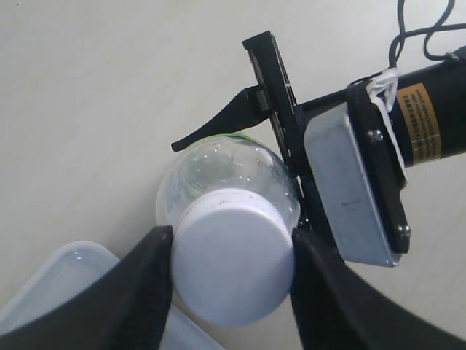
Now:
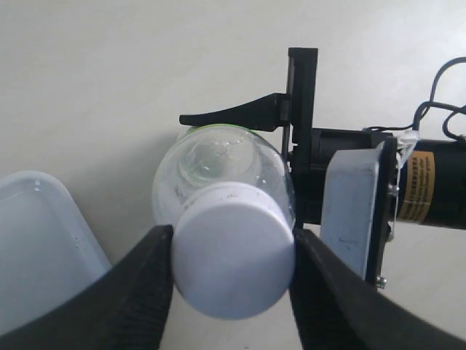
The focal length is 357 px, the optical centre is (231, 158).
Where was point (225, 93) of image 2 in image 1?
[217, 107]
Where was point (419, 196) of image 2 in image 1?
[425, 131]
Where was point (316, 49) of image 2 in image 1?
[268, 32]
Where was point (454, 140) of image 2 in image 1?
[442, 61]
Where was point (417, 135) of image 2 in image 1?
[395, 71]
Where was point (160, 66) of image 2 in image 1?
[149, 107]
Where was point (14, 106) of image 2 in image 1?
[37, 191]
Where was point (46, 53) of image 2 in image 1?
[48, 136]
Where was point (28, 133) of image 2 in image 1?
[56, 211]
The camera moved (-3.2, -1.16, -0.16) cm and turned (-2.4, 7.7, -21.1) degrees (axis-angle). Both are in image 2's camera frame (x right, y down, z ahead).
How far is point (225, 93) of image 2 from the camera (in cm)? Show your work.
Same point in image 1: (217, 107)
Lens distortion: small
Corrected for the turn = (217, 107) rotated by (2.4, -7.7, 21.1) degrees = (192, 81)
Parallax in x = 192 - 225 = -33 px
Pixels from centre = 192 - 231 = -39 px
Depth = (focal length × move right - pixels from centre × move ahead) / parallax = (357 × (-3.2) - (-39) × (-0.16)) / (-33) = (-1142.4 - 6.24) / (-33) = -1148.64 / (-33) = 34.8 cm
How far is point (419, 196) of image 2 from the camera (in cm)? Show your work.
Same point in image 1: (425, 131)
Lens distortion: small
Corrected for the turn = (425, 131) rotated by (2.4, -7.7, 21.1) degrees = (367, 177)
Parallax in x = 367 - 419 = -52 px
Pixels from centre = 367 - 231 = 136 px
Depth = (focal length × move right - pixels from centre × move ahead) / parallax = (357 × (-3.2) - 136 × (-0.16)) / (-52) = (-1142.4 - (-21.76)) / (-52) = -1120.64 / (-52) = 21.6 cm
